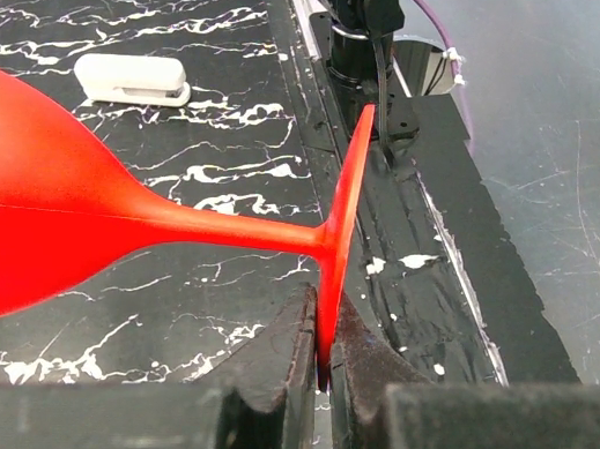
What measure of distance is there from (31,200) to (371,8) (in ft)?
1.17

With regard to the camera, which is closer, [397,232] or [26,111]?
[26,111]

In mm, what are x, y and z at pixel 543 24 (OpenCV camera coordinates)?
(284, -233, 567)

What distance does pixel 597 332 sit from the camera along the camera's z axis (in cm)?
36.0

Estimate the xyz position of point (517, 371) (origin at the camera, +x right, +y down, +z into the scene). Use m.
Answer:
(0.156, 0.105, 0.345)

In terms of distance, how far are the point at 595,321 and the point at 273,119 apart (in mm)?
334

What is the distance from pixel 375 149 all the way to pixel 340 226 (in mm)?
365

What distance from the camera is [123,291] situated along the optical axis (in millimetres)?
396

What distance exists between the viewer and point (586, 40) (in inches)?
21.62

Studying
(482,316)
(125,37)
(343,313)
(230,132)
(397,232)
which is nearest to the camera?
(343,313)

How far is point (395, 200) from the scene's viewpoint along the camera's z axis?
0.44m

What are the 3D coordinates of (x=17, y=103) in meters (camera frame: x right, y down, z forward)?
(-0.069, -0.030, 0.126)

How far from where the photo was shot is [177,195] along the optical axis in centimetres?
44.6

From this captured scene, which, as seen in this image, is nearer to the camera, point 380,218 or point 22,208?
point 22,208

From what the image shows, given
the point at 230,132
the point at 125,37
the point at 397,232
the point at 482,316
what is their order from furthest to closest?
the point at 125,37, the point at 230,132, the point at 397,232, the point at 482,316

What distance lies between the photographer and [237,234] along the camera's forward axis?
13.4 cm

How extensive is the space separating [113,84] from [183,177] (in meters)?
0.12

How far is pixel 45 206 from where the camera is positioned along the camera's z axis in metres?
0.12

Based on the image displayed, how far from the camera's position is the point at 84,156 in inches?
5.10

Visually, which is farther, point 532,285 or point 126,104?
point 126,104

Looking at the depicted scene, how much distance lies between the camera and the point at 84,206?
0.12 metres

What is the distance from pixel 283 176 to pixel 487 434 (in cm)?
42.8

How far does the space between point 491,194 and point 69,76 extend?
44.2 cm
